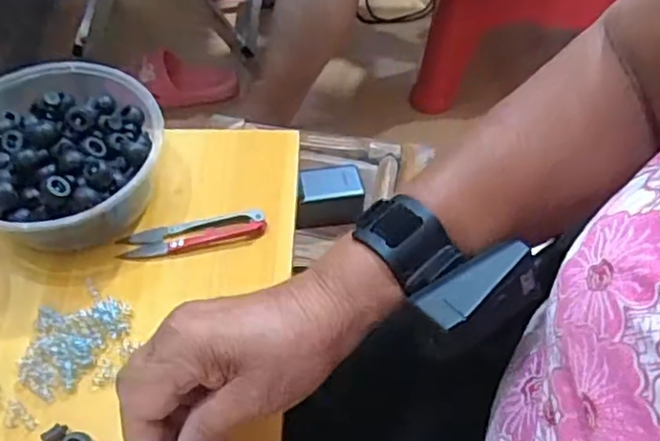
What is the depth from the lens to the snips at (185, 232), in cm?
44.5
